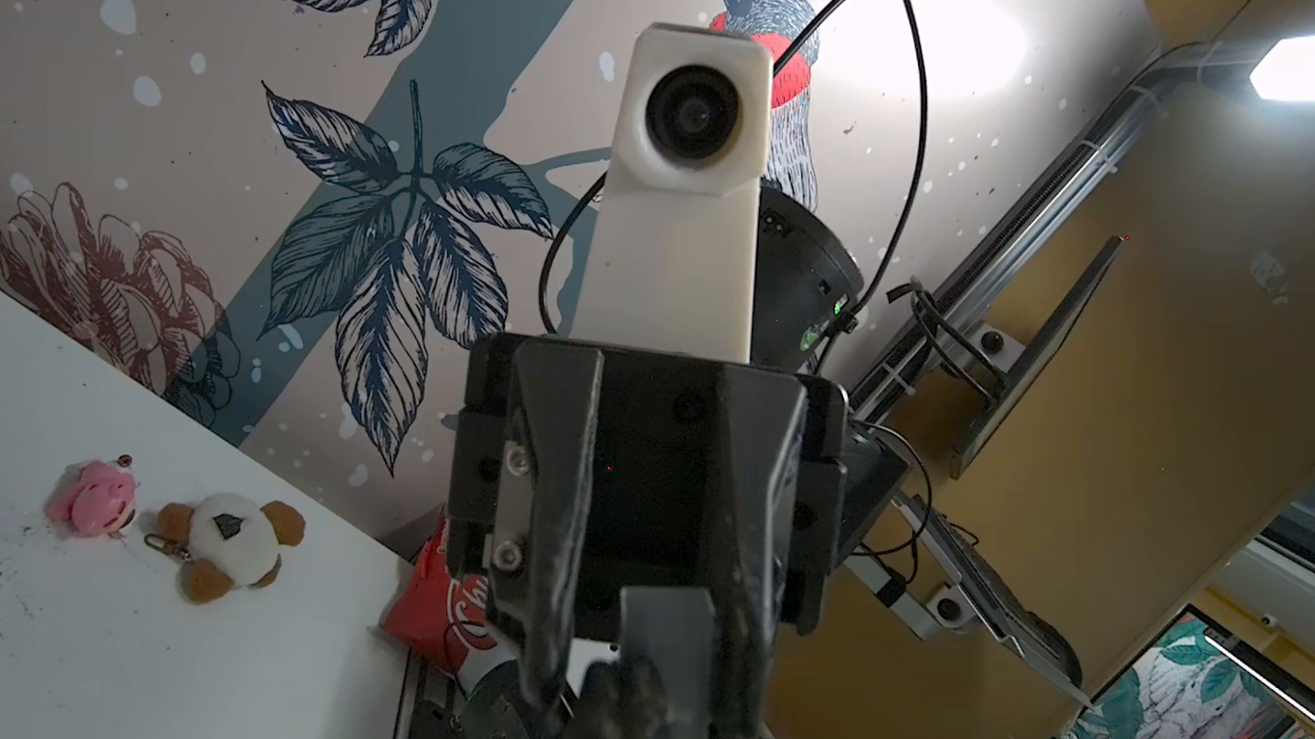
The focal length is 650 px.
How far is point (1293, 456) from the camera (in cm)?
93.6
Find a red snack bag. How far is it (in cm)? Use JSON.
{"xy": [436, 615], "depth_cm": 58.1}
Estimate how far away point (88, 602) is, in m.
0.408
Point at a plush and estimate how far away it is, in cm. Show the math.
Pixel: (224, 535)
Endpoints: (219, 494), (244, 586)
Span in pixels = sqrt((244 - 219)^2 + (586 - 494)^2) = 95 px
Physical span ≈ 6.8 cm
Distance from the camera = focal length * physical span / span in pixels = 650 * 6.8 / 95 = 46.5 cm
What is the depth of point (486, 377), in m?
0.176
